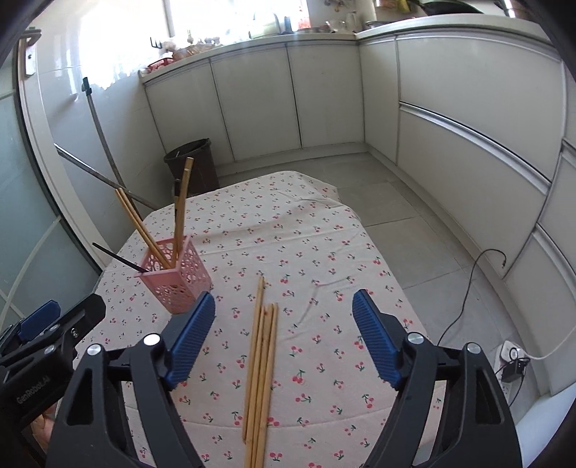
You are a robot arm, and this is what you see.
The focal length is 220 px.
Input: depth of pixel (307,147)
(A) 267.9 cm
(B) 1254.0 cm
(C) 123.8 cm
(D) 579.6 cm
Output: C
Input: is pixel (336,106) more distant from the lens than pixel (417,282)
(A) Yes
(B) No
Output: A
Input: Work out how far pixel (363,89) is from pixel (180,199).
(A) 124.1 cm
(B) 203.4 cm
(C) 333.6 cm
(D) 75.6 cm
Output: A
